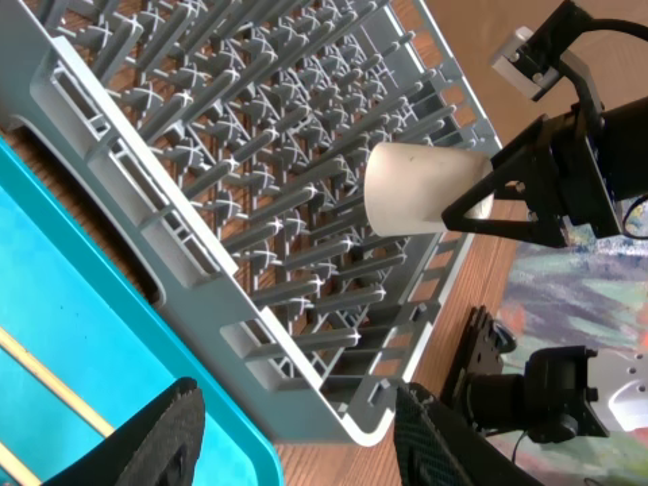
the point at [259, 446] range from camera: 34.1cm
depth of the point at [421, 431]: 7.7cm
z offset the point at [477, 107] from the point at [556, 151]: 33.6cm
